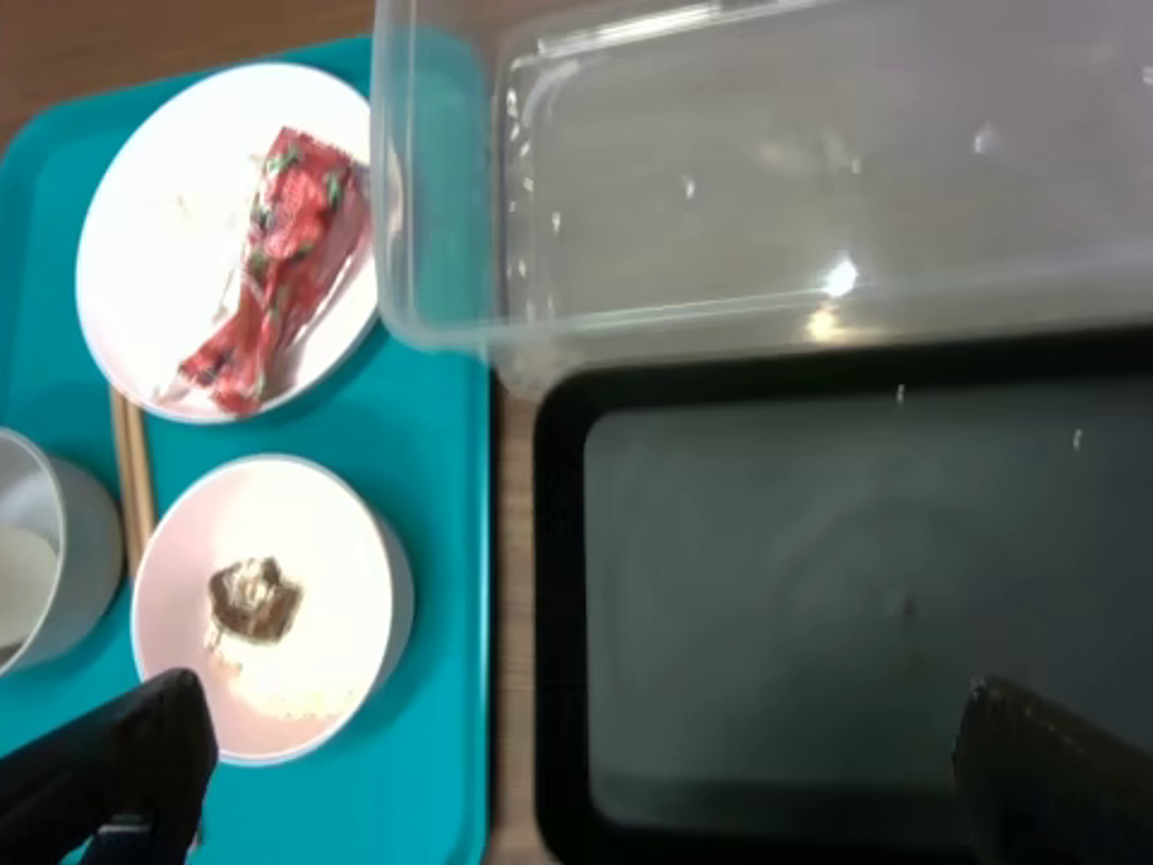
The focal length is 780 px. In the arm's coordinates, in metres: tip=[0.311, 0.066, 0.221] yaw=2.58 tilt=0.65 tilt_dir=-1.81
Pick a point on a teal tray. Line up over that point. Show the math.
Teal tray: at (375, 801)
Spot straight below the gripper: (714, 619)
Error right in the image: about -0.146 m
Error up in the image: about -0.080 m
Image right, in the arm's axes = (cos(yaw), sin(yaw)) = (cos(2.58), sin(2.58)) = (-0.846, 0.533)
Image up, in the arm's axes = (-sin(yaw), cos(yaw)) = (-0.533, -0.846)
Move = error right * image right + error up * image up = -0.146 * (-0.846, 0.533) + (-0.080) * (-0.533, -0.846) = (0.166, -0.010) m
New position = tip + move = (0.311, 0.066) + (0.166, -0.010) = (0.477, 0.056) m
Length of the move = sqrt(0.166^2 + (-0.010)^2) = 0.166 m
Already lined up (within 0.02 m)? 0.166 >= 0.02, so no
